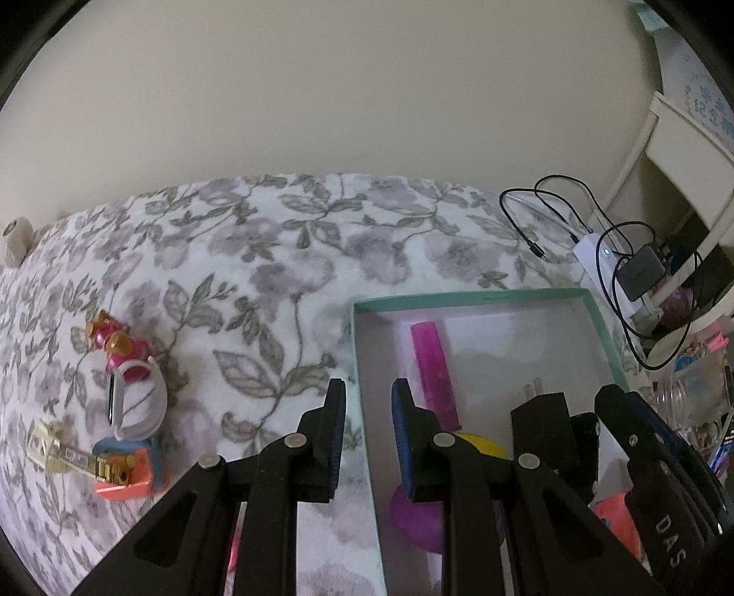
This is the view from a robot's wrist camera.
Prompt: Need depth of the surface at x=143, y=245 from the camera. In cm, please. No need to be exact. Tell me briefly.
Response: The depth of the surface at x=143, y=245 is 24 cm.

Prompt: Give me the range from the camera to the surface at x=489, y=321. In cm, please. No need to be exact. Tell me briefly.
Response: In this image, the depth of the surface at x=489, y=321 is roughly 21 cm.

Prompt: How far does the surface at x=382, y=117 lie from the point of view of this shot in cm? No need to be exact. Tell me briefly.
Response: The distance between the lens and the surface at x=382, y=117 is 28 cm.

